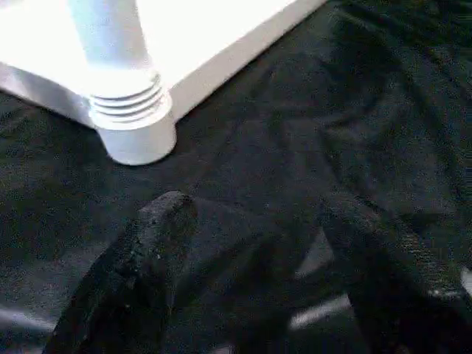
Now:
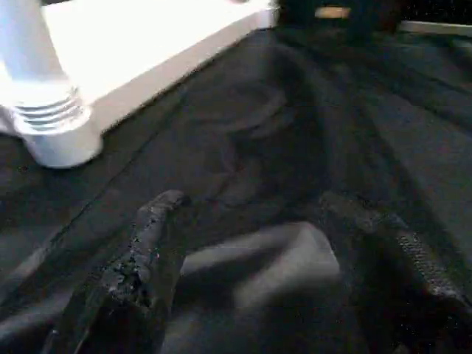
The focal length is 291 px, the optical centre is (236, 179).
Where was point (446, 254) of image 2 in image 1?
out of view
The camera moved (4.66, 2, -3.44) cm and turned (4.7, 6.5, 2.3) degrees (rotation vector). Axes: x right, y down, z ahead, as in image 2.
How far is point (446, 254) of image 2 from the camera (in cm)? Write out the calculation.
In image 1: out of view, so can't triangulate
Depth ≈ 17.6 cm
